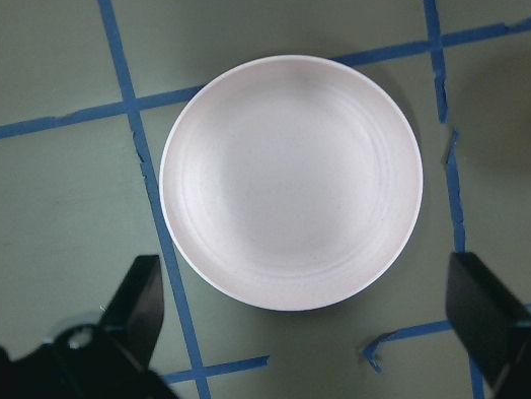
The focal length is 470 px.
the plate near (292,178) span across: 198 millimetres
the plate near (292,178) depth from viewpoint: 380 millimetres
